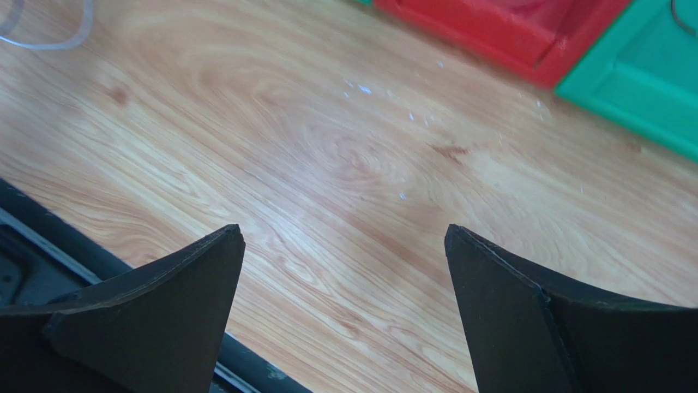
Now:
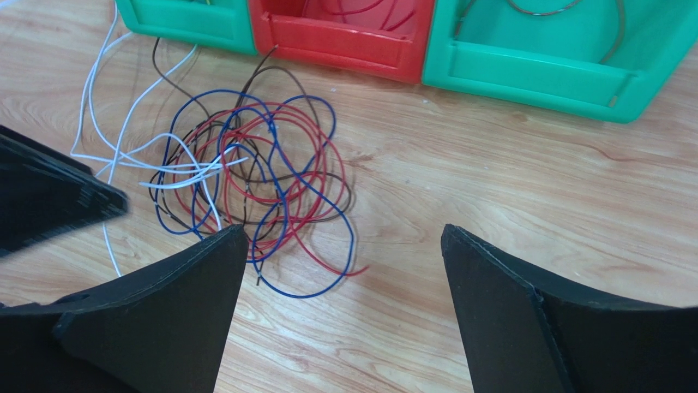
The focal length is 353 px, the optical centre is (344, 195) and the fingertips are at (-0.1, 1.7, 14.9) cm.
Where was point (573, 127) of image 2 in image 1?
[686, 172]
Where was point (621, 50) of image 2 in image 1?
out of view
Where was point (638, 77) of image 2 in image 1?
out of view
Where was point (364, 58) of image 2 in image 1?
[499, 48]
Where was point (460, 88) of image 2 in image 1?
[593, 110]
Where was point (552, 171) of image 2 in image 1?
[647, 210]
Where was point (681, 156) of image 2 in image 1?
out of view
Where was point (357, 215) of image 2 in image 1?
[437, 206]
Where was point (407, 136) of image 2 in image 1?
[509, 137]
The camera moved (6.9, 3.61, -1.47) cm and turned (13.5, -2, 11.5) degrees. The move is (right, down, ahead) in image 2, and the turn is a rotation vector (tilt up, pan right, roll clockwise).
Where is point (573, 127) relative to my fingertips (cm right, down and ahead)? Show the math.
Same point in image 1: (686, 172)
Lens distortion: small
Corrected for the turn = (686, 172) rotated by (-13.5, 2, -11.5) degrees = (703, 185)
Disparity in x = 703 - 573 = 130 px
Pixels from centre = 703 - 344 = 359 px
Depth = (focal length * move right - pixels from centre * move ahead) / disparity = (353 * 6.9 - 359 * (-1.47)) / 130 = (2435.7 - (-527.73)) / 130 = 2963.43 / 130 = 22.8 cm
Right of the camera ~ 15.0 cm
Down from the camera ~ -4.4 cm
Offset = (right, down, depth) - fingertips = (15.0, -4.4, 22.8) - (-0.1, 1.7, 14.9) = (15.1, -6.1, 7.9) cm
Between the fingers? no
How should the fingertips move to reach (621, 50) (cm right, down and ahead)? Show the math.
Same point in image 1: out of view, so can't triangulate
Depth ~ 20.6 cm
Right of the camera ~ 16.4 cm
Down from the camera ~ -8.6 cm
Offset = (right, down, depth) - fingertips = (16.4, -8.6, 20.6) - (-0.1, 1.7, 14.9) = (16.5, -10.3, 5.7) cm
Between the fingers? no
